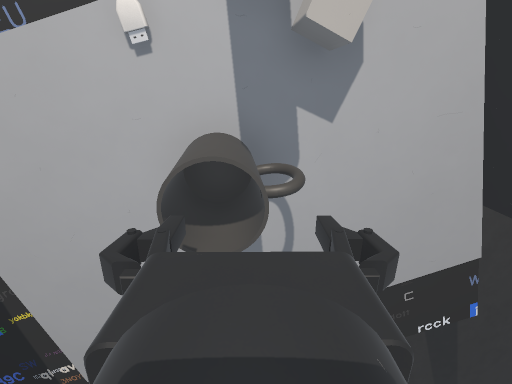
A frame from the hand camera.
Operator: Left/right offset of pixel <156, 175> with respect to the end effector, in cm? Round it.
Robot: Just about 10 cm to the left.
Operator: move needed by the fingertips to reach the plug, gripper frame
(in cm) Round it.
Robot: Head 9 cm to the left, 13 cm up and 10 cm forward.
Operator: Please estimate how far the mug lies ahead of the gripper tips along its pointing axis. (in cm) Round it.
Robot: The mug is 12 cm ahead.
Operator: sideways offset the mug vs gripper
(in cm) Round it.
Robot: Something like 3 cm to the left.
